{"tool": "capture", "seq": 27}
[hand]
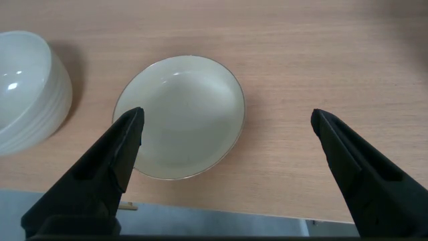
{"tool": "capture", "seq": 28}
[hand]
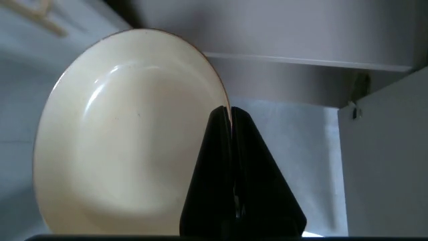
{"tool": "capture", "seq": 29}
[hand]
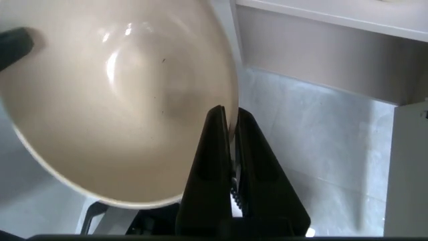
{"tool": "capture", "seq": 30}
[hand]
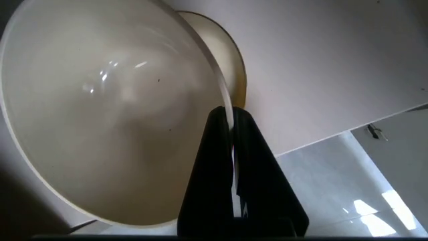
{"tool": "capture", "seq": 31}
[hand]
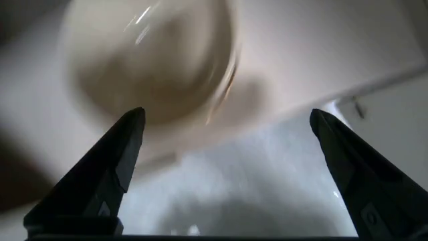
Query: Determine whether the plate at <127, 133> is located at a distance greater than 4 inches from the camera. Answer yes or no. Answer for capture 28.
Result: Yes
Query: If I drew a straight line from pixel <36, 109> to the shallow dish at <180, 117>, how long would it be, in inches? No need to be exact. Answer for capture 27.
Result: About 6 inches
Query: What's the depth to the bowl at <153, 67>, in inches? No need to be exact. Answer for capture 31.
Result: About 10 inches
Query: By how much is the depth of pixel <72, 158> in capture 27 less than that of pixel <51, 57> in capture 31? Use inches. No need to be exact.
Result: 2 inches
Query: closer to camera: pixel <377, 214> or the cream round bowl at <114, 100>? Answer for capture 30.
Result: The cream round bowl at <114, 100>
